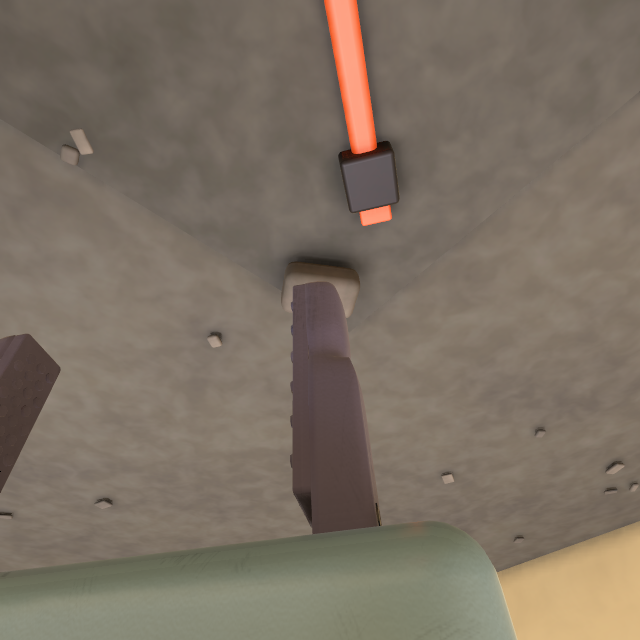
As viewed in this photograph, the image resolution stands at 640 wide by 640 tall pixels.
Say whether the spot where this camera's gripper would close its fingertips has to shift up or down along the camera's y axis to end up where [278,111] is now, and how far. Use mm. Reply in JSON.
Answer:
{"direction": "up", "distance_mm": 198}

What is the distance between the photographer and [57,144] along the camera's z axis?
0.44 m

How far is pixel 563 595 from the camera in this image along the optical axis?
120.7cm

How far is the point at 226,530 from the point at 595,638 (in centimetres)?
96.0

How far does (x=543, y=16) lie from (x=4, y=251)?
61.4 cm

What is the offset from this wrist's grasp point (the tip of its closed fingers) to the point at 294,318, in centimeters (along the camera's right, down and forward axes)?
(0.0, 0.3, -1.5)

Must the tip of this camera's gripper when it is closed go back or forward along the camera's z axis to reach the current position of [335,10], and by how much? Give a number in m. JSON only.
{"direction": "forward", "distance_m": 0.245}

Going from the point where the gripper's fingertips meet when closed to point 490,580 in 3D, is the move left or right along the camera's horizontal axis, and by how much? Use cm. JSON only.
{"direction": "right", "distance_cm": 2.5}

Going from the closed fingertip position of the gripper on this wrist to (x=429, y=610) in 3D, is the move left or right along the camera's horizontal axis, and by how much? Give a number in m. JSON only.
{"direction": "right", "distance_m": 0.018}

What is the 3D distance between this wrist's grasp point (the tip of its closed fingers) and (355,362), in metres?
0.58

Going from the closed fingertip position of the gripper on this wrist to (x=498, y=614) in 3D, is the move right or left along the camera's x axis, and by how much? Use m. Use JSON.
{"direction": "right", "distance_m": 0.025}

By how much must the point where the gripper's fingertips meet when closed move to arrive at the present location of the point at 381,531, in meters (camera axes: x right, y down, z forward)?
(0.014, 0.029, -0.063)

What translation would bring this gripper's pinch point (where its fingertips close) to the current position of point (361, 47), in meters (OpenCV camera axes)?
(0.042, -0.233, 0.266)

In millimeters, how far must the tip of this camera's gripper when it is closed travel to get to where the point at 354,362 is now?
578

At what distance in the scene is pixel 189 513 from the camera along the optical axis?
1.00 m

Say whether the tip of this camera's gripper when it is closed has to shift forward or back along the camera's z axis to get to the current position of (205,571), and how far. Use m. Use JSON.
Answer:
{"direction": "back", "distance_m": 0.065}

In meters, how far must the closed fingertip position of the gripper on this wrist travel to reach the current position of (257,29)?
0.36

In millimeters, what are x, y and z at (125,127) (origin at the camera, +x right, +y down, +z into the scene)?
(-189, -187, 432)

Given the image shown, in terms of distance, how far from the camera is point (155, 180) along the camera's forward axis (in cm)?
47.0

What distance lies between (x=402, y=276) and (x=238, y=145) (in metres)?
0.25
